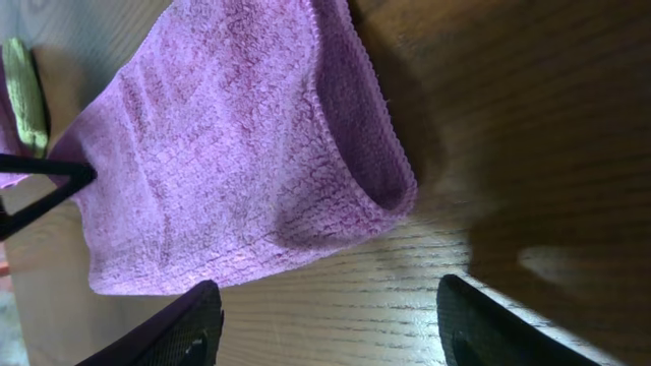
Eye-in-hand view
[request] From the tips of the fingers, how far forward along the approach axis is the cloth at pixel [234, 136]? Measure in inches. A rough figure will do.
[reply] 3 inches
[request] You're trying to reach the cloth at pixel [234, 136]. Move left or right?
[reply] left
[request] Measure how far the cloth at pixel [234, 136] sits above or below the gripper's centerline in the wrist view. Measure in inches. A rough figure will do.
[reply] 1 inch up
